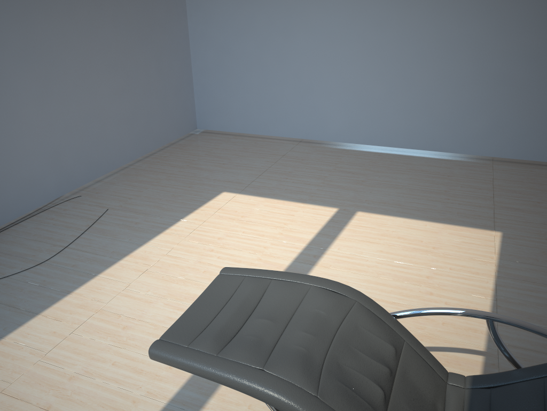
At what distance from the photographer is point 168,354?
5.53 ft

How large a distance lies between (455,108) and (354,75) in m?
1.25

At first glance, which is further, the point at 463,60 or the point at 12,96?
the point at 463,60

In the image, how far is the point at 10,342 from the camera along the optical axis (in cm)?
281

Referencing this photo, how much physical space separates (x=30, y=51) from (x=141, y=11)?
1.66 metres

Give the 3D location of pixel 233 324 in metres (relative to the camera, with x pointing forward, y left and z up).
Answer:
(1.85, 0.16, -0.46)

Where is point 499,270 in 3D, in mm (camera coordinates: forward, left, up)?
(3408, -1627, -467)

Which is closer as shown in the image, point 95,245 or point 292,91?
point 95,245

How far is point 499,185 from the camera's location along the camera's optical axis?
4856 millimetres

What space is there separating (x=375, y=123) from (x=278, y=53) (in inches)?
60.1

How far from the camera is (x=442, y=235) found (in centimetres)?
390

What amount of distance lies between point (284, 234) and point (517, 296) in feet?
5.82

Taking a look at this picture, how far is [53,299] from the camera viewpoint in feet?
10.5

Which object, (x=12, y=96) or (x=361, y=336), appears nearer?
(x=361, y=336)

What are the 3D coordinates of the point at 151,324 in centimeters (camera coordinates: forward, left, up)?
(293, 76, -74)

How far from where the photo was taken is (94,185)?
16.7 feet

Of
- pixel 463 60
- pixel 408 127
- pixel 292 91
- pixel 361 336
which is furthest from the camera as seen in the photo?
pixel 292 91

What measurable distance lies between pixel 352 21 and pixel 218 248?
3.34 m

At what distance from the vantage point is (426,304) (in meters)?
3.06

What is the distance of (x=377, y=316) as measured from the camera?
199cm

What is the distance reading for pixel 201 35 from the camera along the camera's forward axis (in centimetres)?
634

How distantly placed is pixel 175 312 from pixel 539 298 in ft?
7.77

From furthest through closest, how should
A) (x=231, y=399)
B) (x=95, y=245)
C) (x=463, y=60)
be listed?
(x=463, y=60), (x=95, y=245), (x=231, y=399)
